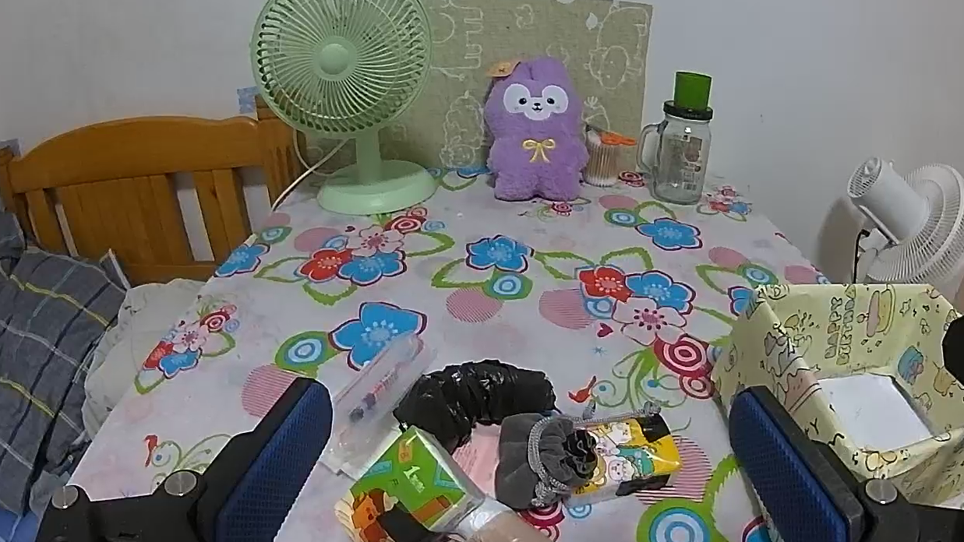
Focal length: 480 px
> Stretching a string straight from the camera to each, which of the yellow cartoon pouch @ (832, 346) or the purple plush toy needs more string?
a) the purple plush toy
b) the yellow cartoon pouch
a
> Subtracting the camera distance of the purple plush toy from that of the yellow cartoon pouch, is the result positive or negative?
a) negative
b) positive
a
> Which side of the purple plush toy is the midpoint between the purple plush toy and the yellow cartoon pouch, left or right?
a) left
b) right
b
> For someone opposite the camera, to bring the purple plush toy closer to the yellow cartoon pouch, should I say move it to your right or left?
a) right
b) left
b
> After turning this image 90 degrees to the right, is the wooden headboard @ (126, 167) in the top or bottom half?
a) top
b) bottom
a
